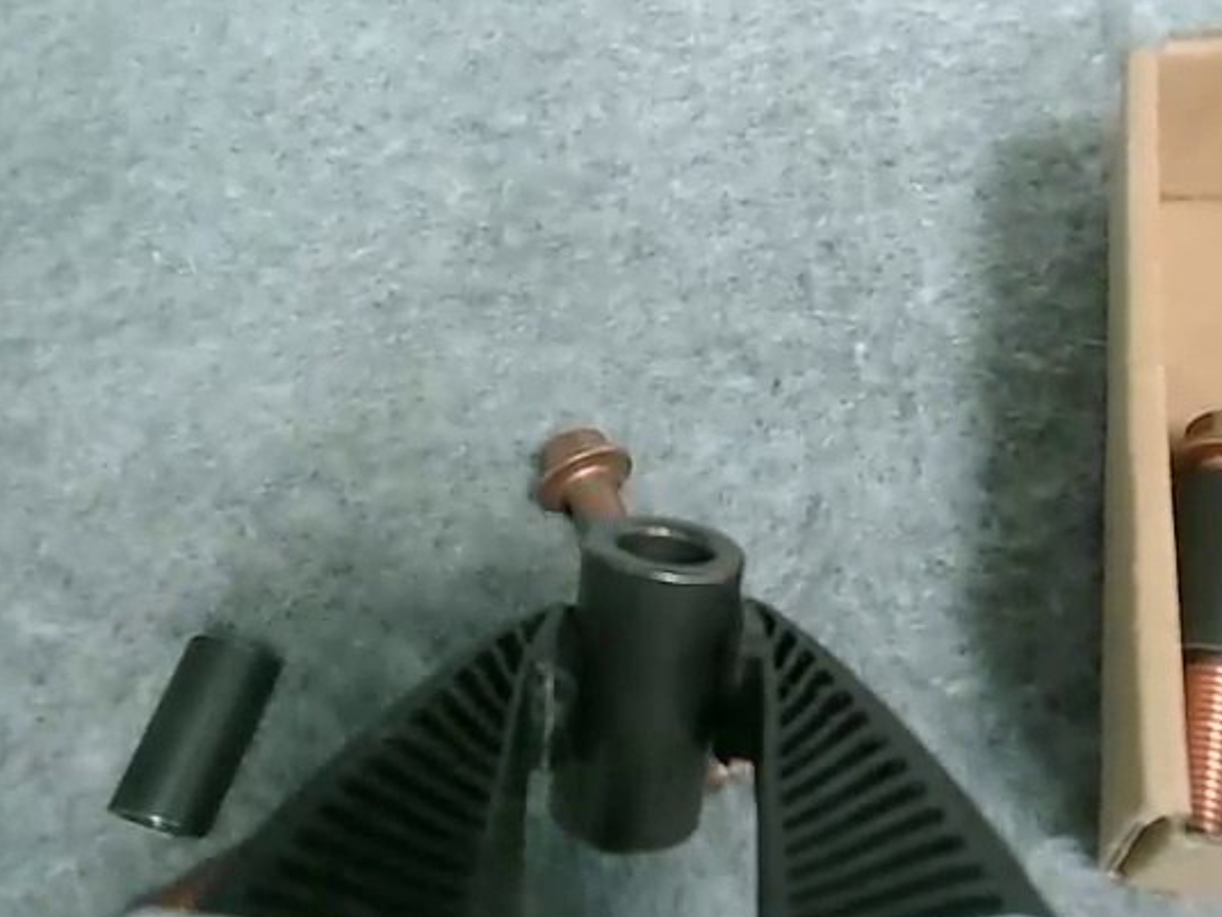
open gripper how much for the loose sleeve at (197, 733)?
I'd say 1.8 cm.
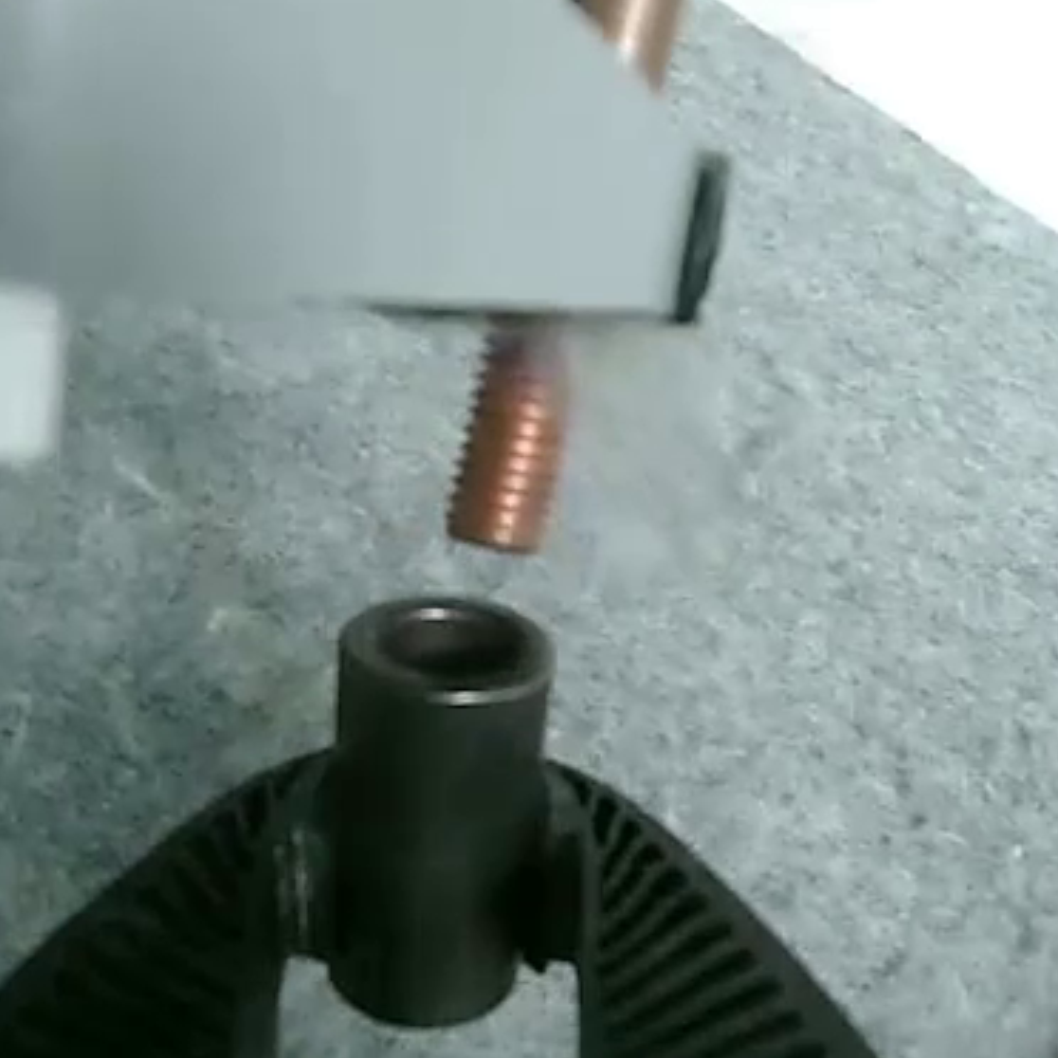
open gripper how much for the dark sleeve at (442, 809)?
I'd say 2.1 cm.
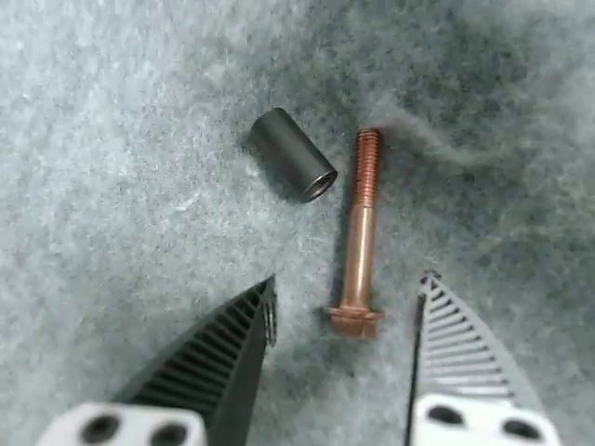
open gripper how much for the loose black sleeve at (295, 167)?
I'd say 1.7 cm.
